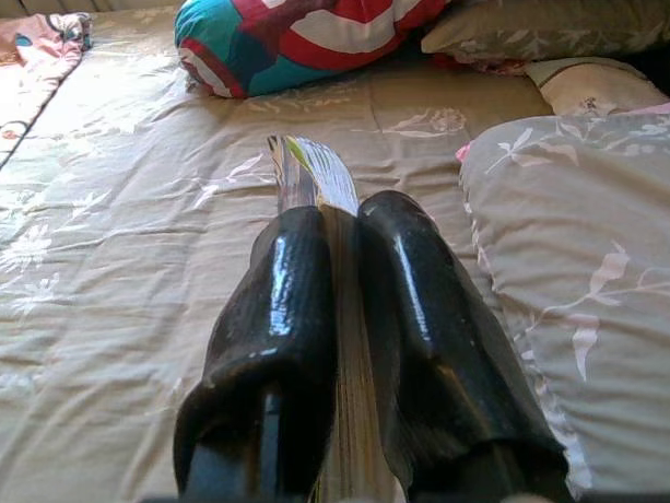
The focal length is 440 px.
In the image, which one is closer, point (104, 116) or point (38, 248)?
point (38, 248)

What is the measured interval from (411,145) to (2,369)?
626 mm

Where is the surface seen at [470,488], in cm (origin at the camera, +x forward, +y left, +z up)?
(6.6, -2.1, -3.6)

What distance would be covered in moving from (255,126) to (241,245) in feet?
0.948

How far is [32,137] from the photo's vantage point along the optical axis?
81.5 cm

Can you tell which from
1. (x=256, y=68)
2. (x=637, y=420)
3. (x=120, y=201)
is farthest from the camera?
(x=256, y=68)

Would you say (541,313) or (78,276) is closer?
(541,313)

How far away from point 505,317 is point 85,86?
3.187 ft

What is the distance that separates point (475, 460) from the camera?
66 millimetres

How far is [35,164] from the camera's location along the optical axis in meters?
0.757

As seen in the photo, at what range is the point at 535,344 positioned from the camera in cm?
39.9

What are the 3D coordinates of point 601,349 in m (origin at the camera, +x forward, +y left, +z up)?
(0.346, -0.211, -0.078)

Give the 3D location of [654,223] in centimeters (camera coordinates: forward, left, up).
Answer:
(40.6, -29.7, 2.6)

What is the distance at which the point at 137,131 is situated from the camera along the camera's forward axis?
806mm

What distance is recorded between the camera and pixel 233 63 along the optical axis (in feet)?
2.560

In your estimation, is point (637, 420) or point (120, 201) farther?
point (120, 201)

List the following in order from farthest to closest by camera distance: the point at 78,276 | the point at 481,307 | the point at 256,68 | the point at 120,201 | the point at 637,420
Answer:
the point at 256,68
the point at 120,201
the point at 78,276
the point at 637,420
the point at 481,307

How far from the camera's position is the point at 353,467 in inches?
3.65

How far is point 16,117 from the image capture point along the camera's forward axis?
84.3cm

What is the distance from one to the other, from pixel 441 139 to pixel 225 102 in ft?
1.389

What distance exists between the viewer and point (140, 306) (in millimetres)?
532

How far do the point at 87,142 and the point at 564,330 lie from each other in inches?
32.49

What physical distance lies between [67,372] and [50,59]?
33.94 inches
